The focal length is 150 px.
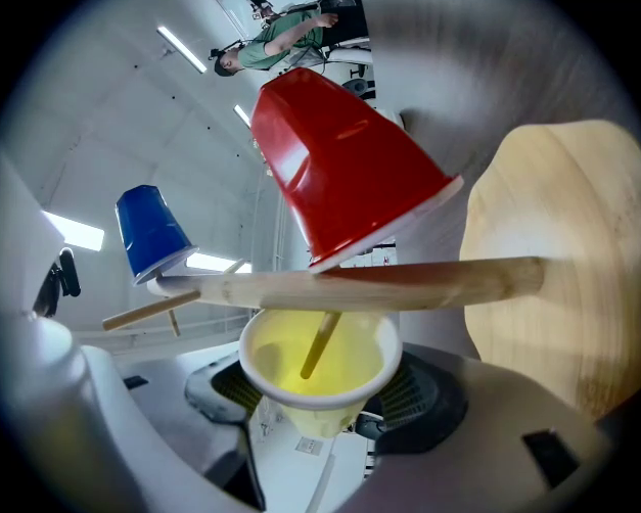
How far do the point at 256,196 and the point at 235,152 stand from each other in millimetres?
1197

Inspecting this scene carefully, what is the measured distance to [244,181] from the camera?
3.36 metres

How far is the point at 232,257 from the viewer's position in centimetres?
303.2

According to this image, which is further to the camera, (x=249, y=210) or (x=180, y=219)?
(x=249, y=210)

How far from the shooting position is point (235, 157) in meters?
3.02

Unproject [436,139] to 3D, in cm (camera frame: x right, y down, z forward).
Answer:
(18.1, -18.7, 17.7)

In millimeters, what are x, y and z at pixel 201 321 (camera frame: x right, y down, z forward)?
(-2048, 1100, 2149)

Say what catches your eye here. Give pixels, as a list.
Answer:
- trunk (404, 283)
- blue cup (150, 232)
- red cup (341, 175)
- thin peg (320, 344)

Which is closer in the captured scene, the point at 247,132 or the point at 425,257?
the point at 425,257

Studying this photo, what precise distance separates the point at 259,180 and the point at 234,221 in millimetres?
1483

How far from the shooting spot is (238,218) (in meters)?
3.25

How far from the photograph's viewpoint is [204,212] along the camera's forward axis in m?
2.44

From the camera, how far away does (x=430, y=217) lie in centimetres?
24.3

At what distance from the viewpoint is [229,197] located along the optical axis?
297.6 centimetres

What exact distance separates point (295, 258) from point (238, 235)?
1417mm

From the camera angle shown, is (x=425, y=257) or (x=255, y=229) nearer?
(x=425, y=257)

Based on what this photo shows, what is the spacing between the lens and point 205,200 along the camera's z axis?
2452 millimetres

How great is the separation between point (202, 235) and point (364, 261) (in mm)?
3120
